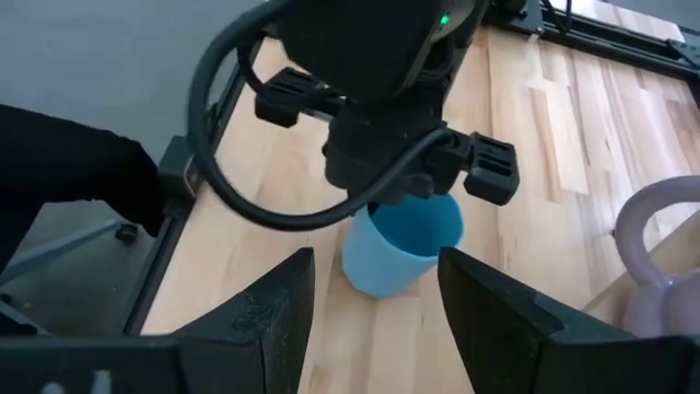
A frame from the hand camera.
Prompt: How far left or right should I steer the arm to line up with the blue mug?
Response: right: 3.4cm

